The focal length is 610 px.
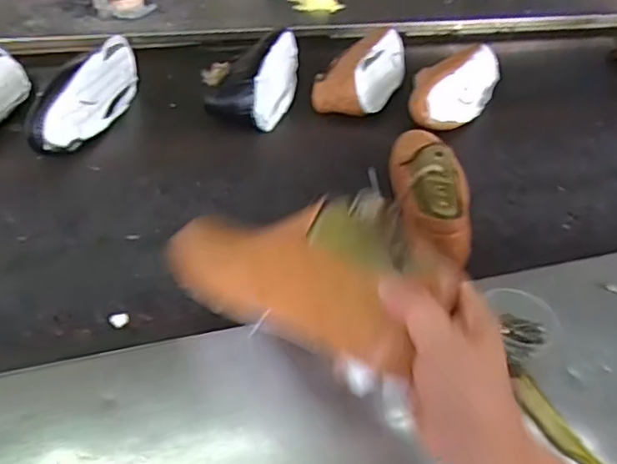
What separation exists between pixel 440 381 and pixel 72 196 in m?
0.513

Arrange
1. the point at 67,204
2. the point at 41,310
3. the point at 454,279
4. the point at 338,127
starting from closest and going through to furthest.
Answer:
the point at 454,279
the point at 41,310
the point at 67,204
the point at 338,127

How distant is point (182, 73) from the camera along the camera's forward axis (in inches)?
38.80

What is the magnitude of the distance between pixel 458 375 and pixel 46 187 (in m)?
0.557

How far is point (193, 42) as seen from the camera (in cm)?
105.8

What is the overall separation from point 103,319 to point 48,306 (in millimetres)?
55

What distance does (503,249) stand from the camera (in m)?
0.713

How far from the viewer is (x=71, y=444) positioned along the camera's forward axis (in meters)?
0.420

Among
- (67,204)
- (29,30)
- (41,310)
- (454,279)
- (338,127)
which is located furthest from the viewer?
(29,30)

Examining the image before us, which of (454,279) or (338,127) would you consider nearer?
(454,279)

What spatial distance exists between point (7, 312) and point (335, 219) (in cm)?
33.7

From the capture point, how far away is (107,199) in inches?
27.92

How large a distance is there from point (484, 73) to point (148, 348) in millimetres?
702

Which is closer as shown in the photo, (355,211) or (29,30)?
(355,211)

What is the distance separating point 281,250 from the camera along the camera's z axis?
1.456 ft

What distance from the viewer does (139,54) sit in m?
1.012

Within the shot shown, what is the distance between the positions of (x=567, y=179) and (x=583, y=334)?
0.348 meters

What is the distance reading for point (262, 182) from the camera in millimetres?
758

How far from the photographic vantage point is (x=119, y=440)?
0.429 metres

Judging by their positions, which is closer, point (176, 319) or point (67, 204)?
point (176, 319)

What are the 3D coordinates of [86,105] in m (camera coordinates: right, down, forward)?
(-0.291, -0.165, 0.796)

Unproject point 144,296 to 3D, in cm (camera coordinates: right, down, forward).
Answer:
(-15.9, 6.3, 59.2)

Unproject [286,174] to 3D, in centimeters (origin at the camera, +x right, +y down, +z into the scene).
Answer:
(-2.8, -7.3, 78.1)
